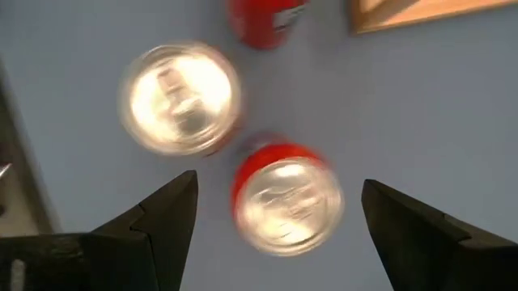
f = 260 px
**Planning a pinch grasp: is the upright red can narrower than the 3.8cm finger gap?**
No.

